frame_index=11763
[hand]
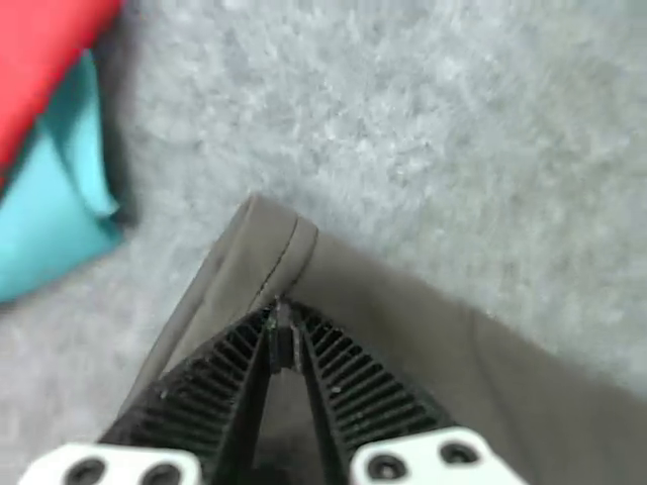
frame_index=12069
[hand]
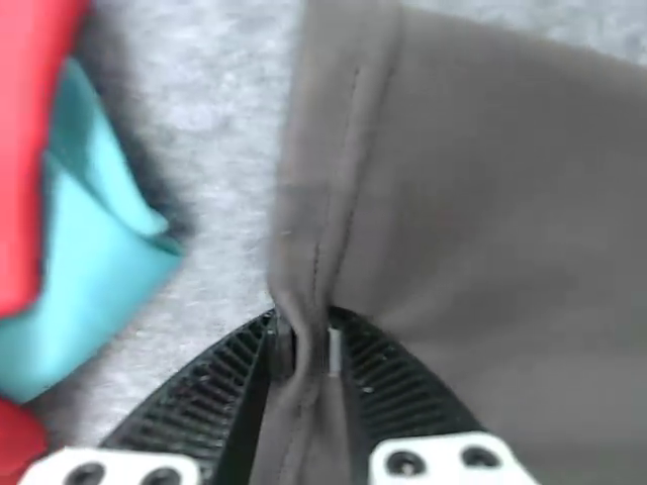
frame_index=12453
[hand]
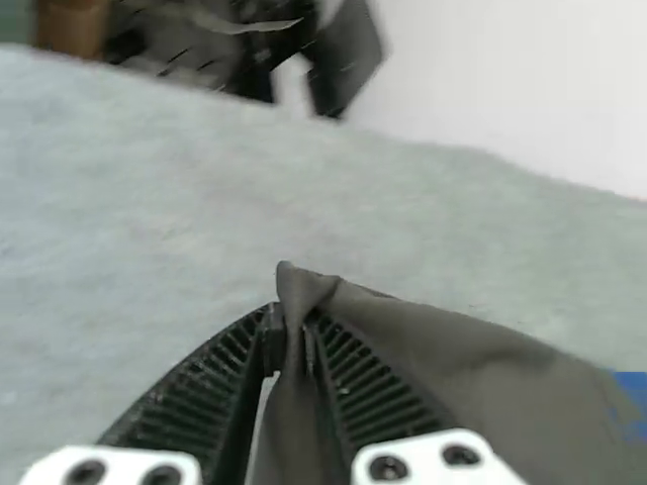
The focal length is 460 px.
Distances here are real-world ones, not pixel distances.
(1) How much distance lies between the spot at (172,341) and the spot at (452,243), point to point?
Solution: 222 mm
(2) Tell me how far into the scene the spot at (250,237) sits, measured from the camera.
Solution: 275 mm
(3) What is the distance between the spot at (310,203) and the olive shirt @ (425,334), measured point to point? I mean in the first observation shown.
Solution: 51 mm
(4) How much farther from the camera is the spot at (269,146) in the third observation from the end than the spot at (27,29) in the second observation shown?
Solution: 50 mm
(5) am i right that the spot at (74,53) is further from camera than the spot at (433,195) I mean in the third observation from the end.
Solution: no
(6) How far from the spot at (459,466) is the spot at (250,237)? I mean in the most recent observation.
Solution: 214 mm
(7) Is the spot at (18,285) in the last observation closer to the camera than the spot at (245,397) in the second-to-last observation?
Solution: no
